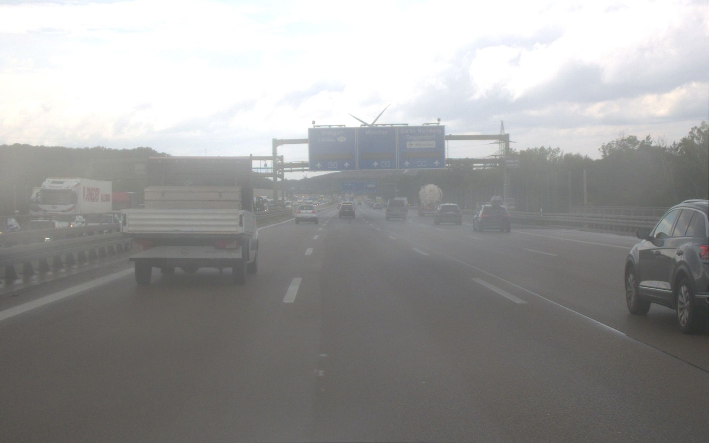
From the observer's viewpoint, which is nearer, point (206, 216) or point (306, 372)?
point (306, 372)

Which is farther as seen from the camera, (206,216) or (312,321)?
(206,216)

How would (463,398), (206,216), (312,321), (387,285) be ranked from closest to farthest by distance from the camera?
(463,398) → (312,321) → (206,216) → (387,285)

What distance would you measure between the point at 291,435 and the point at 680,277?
8.21 m

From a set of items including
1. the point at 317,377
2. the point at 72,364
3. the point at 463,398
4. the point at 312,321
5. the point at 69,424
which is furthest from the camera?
the point at 312,321

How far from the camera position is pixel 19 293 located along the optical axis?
19.6m

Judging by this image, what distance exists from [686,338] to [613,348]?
4.42 ft

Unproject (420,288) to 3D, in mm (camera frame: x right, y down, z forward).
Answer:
(1184, 1233, 22037)

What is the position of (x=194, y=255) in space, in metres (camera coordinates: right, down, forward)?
(-2.52, 0.61, 20.16)

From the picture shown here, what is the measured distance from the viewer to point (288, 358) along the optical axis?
477 inches

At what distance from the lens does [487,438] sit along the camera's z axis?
8154mm

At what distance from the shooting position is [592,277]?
2488 centimetres

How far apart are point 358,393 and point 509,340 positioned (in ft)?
14.3

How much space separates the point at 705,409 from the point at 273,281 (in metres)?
14.6

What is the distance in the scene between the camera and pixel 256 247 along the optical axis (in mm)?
22731

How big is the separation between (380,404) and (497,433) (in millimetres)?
1234

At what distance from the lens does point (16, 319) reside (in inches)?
631

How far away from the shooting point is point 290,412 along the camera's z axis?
9.12 meters

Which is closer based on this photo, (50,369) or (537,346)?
(50,369)

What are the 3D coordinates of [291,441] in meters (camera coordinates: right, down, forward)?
(-0.38, 1.39, 7.86)

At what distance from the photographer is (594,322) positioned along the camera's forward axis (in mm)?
15891

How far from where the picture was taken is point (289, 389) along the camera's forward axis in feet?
33.2

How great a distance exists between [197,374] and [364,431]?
3.02 meters
